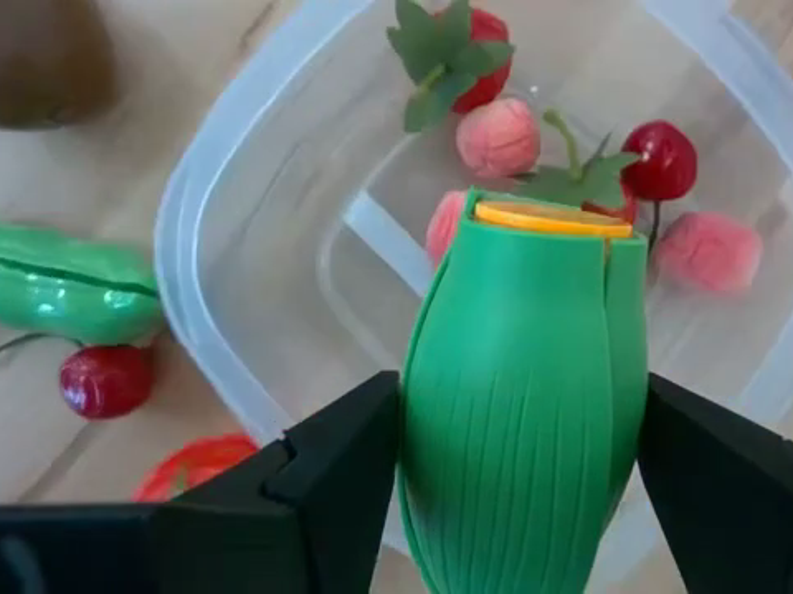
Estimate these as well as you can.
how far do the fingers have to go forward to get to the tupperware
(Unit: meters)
About 0.037 meters.

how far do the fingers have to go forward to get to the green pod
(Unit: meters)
About 0.046 meters.

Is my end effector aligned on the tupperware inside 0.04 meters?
No.

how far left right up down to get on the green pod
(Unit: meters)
Left by 0.134 meters, up by 0.007 meters.

